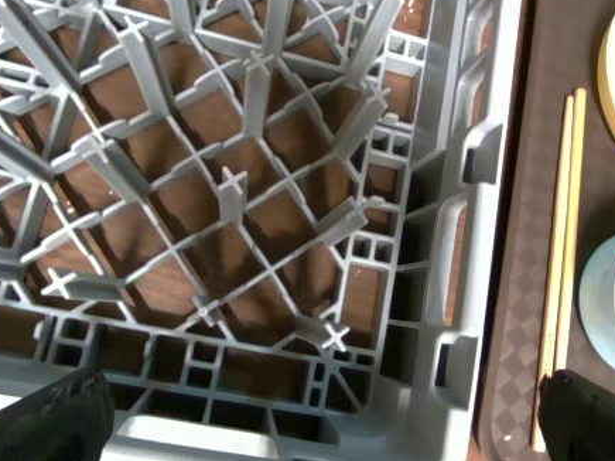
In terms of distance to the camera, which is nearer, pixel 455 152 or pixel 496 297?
pixel 455 152

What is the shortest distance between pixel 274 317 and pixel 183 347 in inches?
2.09

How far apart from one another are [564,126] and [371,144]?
0.461 ft

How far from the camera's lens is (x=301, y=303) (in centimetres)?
27.0

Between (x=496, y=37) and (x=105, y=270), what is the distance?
23.4 centimetres

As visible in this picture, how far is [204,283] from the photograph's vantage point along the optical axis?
264 millimetres

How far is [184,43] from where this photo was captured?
0.940 ft

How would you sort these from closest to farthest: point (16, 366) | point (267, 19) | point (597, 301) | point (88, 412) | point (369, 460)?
point (88, 412) → point (369, 460) → point (16, 366) → point (267, 19) → point (597, 301)

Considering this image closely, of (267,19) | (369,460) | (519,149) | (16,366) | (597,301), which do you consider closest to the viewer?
(369,460)

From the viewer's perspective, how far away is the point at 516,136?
310mm

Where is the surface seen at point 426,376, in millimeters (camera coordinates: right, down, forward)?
(52, 64, 200)

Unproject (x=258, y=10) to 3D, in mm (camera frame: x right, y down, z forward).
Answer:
(-32, -142, 297)

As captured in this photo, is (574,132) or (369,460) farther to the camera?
(574,132)

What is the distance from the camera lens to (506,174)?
30.4cm

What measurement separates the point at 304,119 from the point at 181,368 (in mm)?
164

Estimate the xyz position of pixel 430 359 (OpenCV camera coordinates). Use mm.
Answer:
(54, 56, 197)

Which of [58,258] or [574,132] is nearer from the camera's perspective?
[58,258]

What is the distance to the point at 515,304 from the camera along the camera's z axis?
0.951ft

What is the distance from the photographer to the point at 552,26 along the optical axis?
330 millimetres

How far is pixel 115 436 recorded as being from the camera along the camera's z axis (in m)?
0.169

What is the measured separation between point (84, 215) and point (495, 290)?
9.94 inches

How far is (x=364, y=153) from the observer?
0.288 m

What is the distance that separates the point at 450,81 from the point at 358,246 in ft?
0.355
